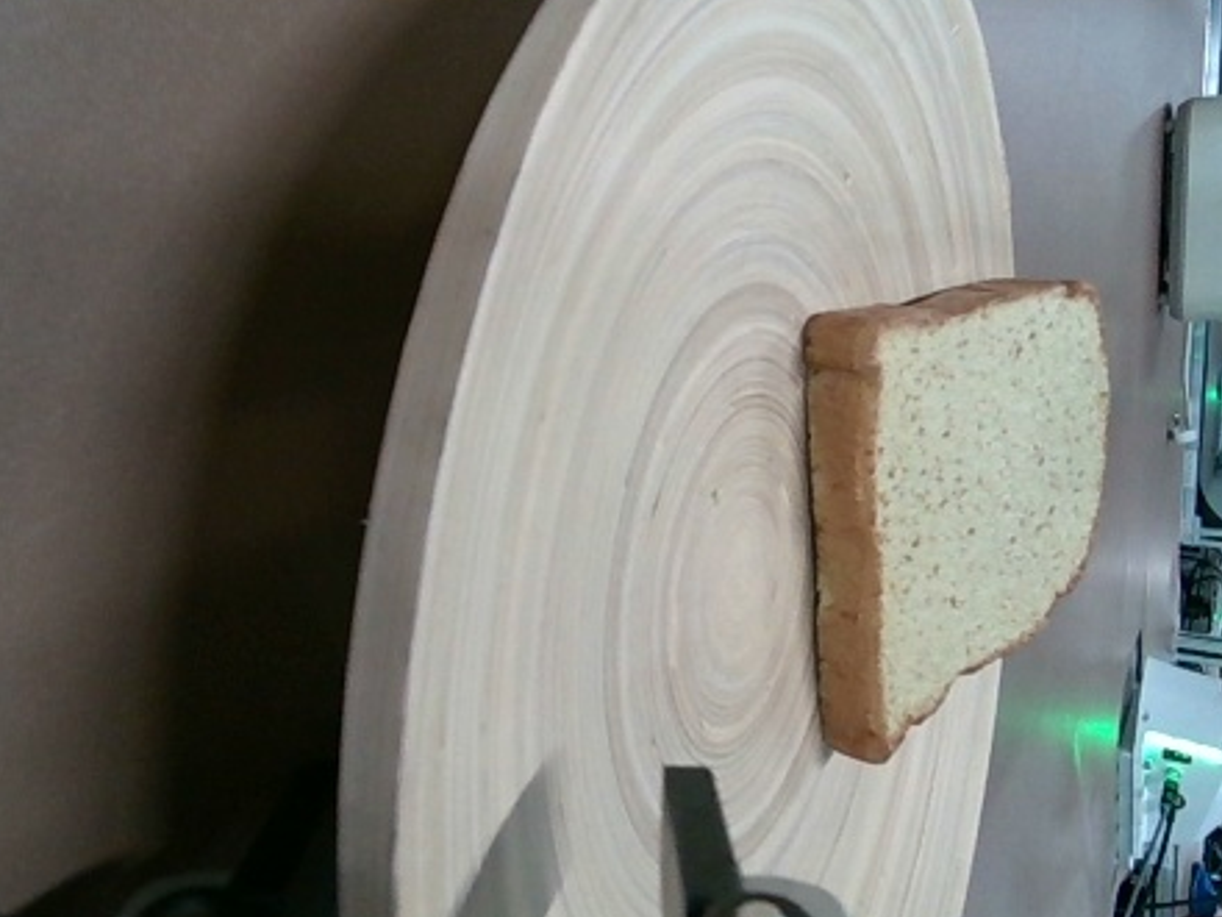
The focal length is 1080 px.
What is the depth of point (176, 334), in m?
0.128
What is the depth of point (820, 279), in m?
0.259
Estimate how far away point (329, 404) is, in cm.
15.0
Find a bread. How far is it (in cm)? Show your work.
Position in the image: (959, 404)
Edges: (952, 289), (969, 672)
Size in pixels = sqrt((969 - 952)^2 + (672 - 289)^2) = 383 px
True size ≈ 10.7 cm
Distance = focal length * true size / size in pixels = 1080 * 10.7 / 383 = 30.2 cm
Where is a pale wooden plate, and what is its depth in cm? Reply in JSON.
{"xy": [737, 137], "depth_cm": 20.5}
